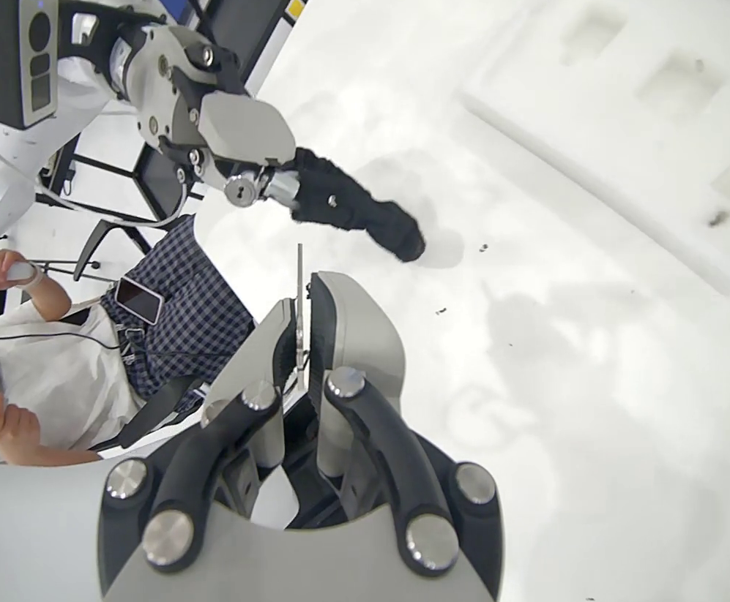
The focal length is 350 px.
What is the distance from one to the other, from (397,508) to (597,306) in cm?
35.6

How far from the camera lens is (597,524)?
340 millimetres

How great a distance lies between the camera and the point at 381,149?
0.47m

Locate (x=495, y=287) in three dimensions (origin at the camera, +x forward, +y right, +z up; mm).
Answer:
(394, 134, 14)

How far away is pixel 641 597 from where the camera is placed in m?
0.32

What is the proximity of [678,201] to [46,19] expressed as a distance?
1.441 feet

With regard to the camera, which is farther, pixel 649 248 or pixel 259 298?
pixel 259 298

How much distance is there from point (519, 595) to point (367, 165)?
51.9 cm

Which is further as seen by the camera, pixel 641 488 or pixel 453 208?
pixel 453 208

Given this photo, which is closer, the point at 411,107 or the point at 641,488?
the point at 641,488

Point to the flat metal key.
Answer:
(299,290)

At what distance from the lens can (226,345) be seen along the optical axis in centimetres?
74.1

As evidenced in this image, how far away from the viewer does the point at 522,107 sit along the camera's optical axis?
0.35 meters

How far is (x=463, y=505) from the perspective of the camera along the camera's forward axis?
2.75 inches

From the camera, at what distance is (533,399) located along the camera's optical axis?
37.2cm

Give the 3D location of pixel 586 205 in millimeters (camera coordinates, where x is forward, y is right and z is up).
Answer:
(358, 208, 91)

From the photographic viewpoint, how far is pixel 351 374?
0.09 metres

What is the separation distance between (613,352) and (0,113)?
0.47 metres
